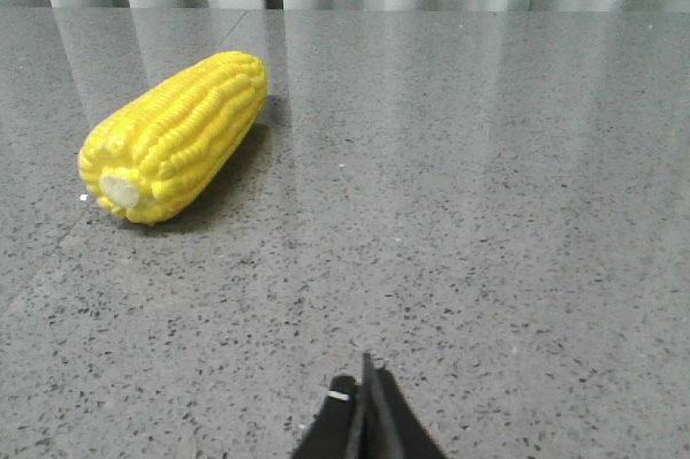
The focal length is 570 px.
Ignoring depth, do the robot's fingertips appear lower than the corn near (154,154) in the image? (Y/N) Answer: Y.
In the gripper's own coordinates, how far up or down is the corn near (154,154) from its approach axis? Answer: The gripper should go 1.2 in up.
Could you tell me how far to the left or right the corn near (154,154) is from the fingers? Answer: That's 3.4 in left.
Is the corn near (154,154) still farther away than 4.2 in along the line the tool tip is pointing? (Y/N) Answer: Y
